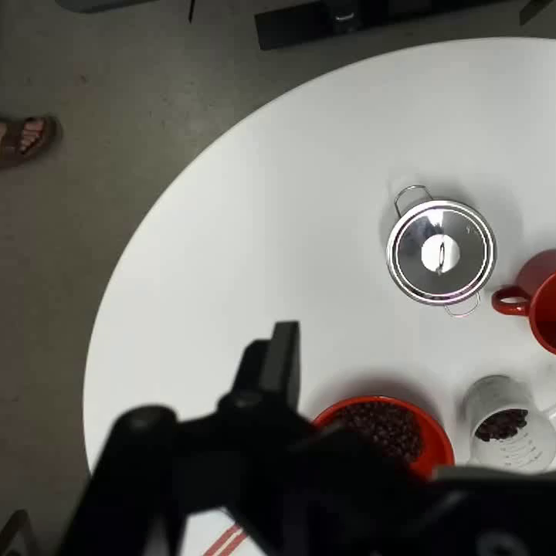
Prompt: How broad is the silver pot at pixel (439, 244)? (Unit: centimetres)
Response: 10.2

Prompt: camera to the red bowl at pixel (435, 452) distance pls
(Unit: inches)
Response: 24.9

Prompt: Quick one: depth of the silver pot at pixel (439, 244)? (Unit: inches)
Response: 20.6

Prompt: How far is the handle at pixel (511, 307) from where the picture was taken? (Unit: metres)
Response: 0.541

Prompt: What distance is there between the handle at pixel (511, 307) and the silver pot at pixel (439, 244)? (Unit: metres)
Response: 0.095

